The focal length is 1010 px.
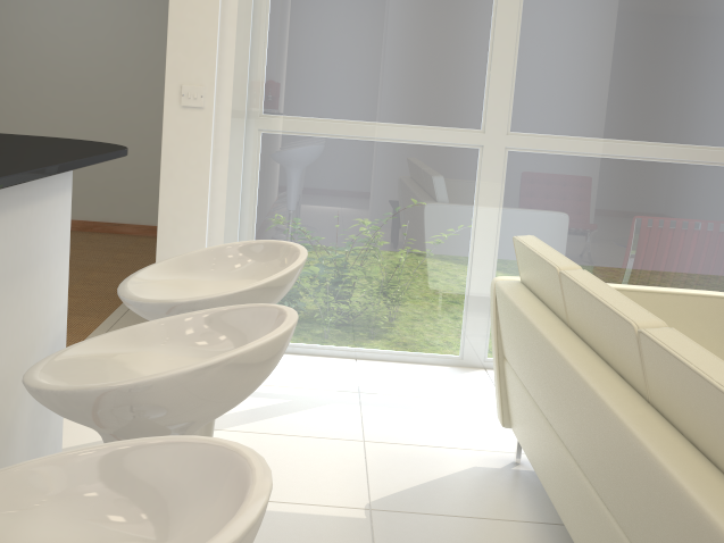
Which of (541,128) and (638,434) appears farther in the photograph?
(541,128)

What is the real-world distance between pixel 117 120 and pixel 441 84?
4.79 meters

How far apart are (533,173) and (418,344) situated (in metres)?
1.10

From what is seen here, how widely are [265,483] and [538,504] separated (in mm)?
2887

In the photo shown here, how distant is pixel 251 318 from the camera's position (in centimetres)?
179

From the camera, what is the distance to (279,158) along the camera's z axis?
5.29m

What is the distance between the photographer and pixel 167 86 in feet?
16.6

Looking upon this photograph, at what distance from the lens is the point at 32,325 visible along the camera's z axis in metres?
2.15

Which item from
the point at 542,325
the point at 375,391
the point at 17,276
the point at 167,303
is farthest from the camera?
the point at 375,391

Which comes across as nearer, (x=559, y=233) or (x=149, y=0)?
(x=559, y=233)

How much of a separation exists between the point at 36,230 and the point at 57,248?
184 millimetres

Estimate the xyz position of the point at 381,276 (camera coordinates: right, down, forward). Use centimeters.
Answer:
(10, 3, 541)

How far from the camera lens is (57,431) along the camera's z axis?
2.44 m

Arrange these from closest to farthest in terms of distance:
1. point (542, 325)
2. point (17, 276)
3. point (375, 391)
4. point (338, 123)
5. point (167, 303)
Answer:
point (17, 276) → point (167, 303) → point (542, 325) → point (375, 391) → point (338, 123)

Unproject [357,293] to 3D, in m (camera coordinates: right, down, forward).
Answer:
(-0.03, 0.12, 5.42)

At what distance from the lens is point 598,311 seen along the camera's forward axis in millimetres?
2658

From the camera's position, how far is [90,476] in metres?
1.12

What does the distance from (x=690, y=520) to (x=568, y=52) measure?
3816 mm

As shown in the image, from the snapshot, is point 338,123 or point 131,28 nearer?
point 338,123

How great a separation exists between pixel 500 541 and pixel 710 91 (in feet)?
9.89

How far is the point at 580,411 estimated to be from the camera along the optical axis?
261cm

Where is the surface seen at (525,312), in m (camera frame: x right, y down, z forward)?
(0.53, 0.13, 3.30)

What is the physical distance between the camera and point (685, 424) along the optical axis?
2082 mm
